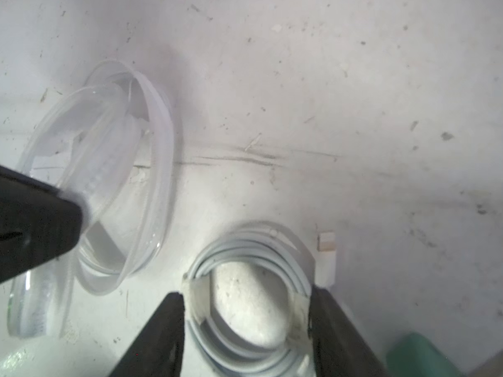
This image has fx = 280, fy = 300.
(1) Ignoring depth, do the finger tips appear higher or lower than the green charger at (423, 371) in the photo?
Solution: higher
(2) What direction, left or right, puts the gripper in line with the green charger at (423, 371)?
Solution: right
